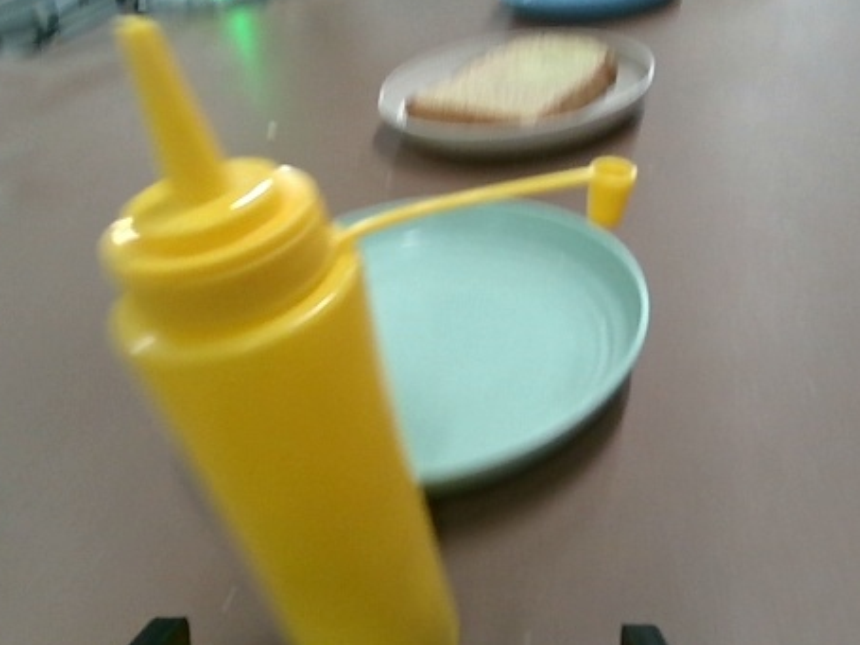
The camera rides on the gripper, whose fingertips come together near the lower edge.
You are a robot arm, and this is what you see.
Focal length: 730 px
Is the mint-green plate at 507,303 beyond where the jaws end up after a 0.13 m advance along their pointing direction?
Answer:
Yes.
Tool frame: the bottle at 242,335's up/down offset from the tool axis?
Answer:
Up by 0.070 m.
Tell me which way, left or right, the TCP should go for the mint-green plate at 507,303.
Answer:
Right.
Quick one: lateral offset from the jaws to the bottle at 242,335?
Answer:
Left by 0.026 m.
